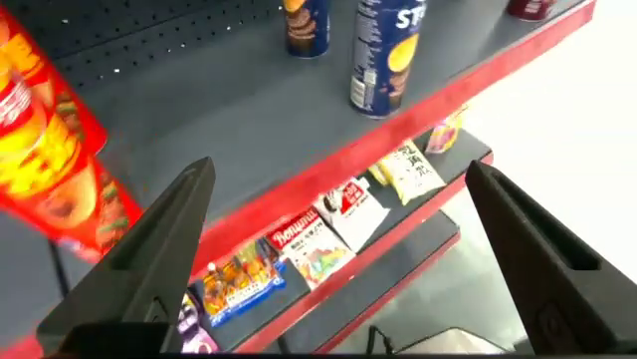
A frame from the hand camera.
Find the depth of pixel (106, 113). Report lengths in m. 0.407 m
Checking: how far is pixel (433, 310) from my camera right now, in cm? 110.8 cm
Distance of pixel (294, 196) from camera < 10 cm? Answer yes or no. No
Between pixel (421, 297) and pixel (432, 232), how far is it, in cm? 23.5 cm
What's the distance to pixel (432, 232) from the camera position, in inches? 47.1 in
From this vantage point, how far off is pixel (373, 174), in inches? 33.2 in
